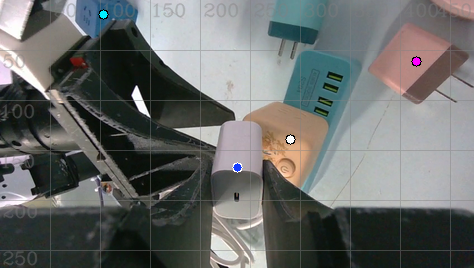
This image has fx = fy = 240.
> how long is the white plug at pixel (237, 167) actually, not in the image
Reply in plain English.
The real-world length of the white plug at pixel (237, 167) comes to approximately 5.8 cm.
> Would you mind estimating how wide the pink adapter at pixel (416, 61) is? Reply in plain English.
The pink adapter at pixel (416, 61) is roughly 4.4 cm across.
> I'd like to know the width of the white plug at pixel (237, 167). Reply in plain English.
The physical width of the white plug at pixel (237, 167) comes out to 2.5 cm.
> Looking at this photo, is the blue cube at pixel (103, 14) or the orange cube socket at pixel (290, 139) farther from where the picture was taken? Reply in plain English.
Of the two, the blue cube at pixel (103, 14) and the orange cube socket at pixel (290, 139), the farther is the blue cube.
